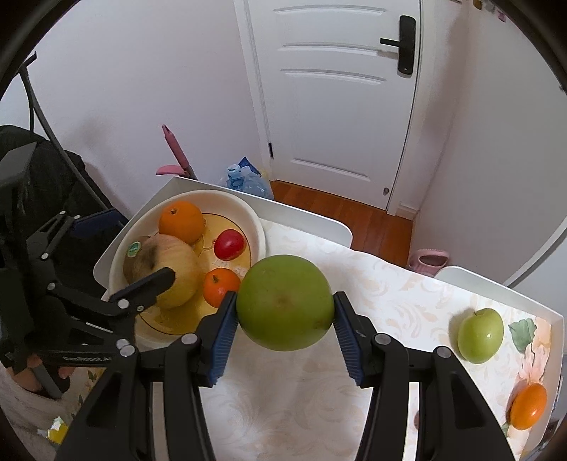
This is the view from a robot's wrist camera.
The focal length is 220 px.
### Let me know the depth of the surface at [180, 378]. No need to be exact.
0.05 m

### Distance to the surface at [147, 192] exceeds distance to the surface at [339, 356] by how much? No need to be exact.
0.51 m

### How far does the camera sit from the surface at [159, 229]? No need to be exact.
0.23 m

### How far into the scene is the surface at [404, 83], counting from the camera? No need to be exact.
0.60 m

